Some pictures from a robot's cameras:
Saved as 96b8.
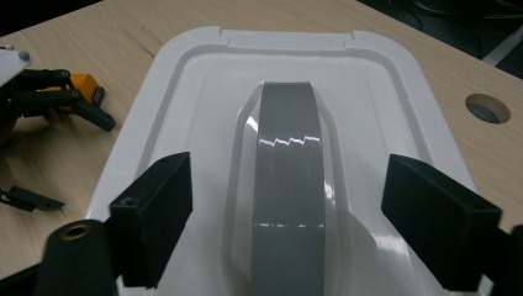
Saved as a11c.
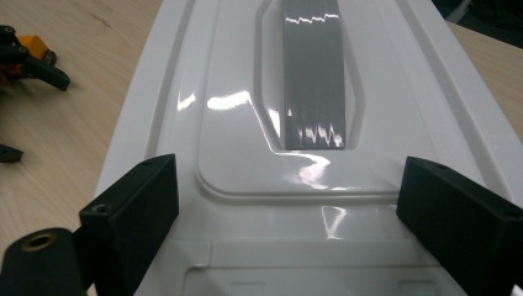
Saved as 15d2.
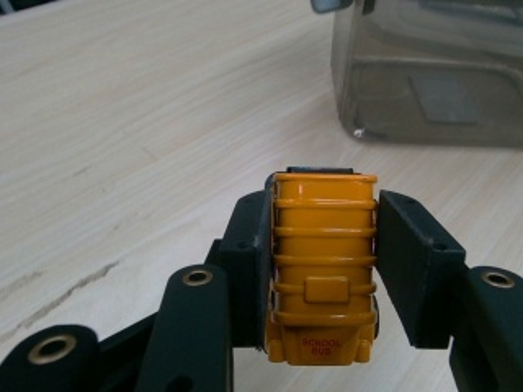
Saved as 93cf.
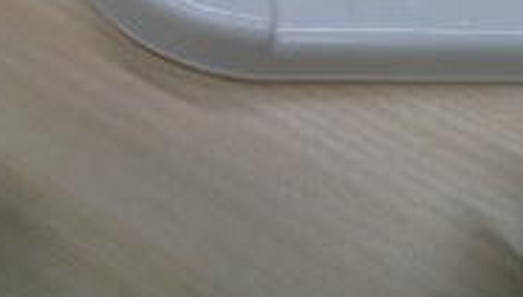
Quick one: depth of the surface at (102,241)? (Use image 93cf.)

It's 9.8 cm away.

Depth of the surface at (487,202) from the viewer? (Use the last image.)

The surface at (487,202) sits about 10.9 cm away.

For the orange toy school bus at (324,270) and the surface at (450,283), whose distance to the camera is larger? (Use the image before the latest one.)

Looks like the orange toy school bus at (324,270).

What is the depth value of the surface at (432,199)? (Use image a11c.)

Close to 8.2 cm.

